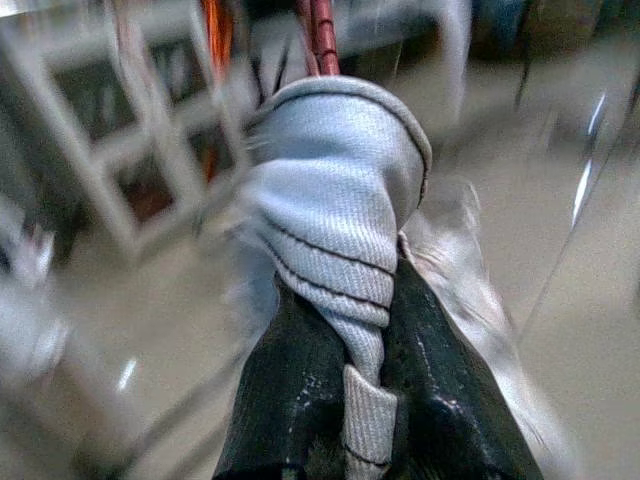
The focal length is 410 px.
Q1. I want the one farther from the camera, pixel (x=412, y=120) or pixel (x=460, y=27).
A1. Pixel (x=460, y=27)

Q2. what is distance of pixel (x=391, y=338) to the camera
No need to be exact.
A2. 64 mm

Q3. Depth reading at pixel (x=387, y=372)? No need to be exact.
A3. 63 mm

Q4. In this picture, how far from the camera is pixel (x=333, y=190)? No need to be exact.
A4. 68 mm

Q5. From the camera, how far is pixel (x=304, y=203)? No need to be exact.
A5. 70 mm

